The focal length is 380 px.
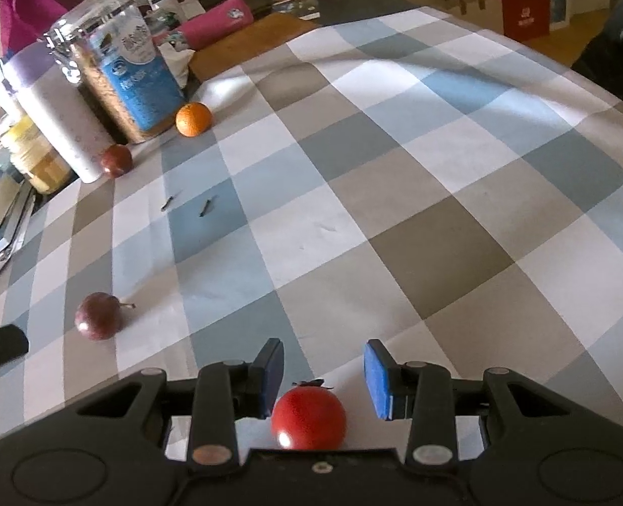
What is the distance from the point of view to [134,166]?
14.82 inches

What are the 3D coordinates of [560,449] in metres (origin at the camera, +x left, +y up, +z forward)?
(-0.043, -0.034, 0.048)

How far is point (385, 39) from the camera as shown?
1.255 ft

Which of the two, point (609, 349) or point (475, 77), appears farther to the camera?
point (475, 77)

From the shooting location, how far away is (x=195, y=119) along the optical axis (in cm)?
35.1

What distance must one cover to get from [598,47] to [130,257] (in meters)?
0.837

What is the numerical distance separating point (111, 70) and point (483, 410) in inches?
16.40

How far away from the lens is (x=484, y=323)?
174 millimetres

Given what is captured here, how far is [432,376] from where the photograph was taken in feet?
0.270

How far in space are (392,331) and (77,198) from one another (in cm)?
39.5

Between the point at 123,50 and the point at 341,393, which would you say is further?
the point at 123,50

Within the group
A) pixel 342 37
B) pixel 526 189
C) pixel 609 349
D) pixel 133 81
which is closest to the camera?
pixel 609 349

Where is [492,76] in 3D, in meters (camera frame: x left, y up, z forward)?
(-0.163, 0.161, 0.286)

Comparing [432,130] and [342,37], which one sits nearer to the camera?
[432,130]

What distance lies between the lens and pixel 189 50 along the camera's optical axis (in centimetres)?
48.6

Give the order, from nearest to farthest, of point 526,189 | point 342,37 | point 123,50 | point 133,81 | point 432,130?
point 526,189 → point 432,130 → point 123,50 → point 133,81 → point 342,37

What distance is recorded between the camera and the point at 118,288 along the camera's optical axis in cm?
27.1

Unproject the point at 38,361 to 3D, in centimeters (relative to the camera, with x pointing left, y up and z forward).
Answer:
(24.0, -9.3, 25.6)

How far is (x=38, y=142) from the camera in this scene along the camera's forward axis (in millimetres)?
376

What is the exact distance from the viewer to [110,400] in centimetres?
7.0

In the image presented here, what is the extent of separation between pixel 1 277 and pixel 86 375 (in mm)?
277

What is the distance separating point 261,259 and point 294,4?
562 millimetres

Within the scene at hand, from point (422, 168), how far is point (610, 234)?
0.439 ft
